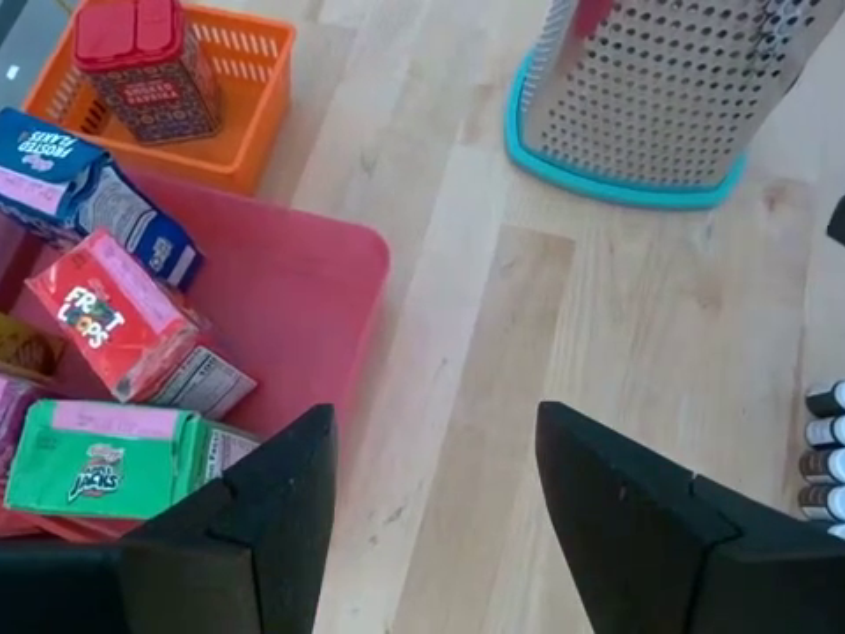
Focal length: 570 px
The orange tray at <245, 41> would vanish from the frame earliest under a pan in which direction, right or left? right
With the camera held level facing north, which way from centre lies the red cereal box at <143, 337>, west or east? west
To centre the orange tray at <245, 41>, which direction would be productive to pan, left or right? left
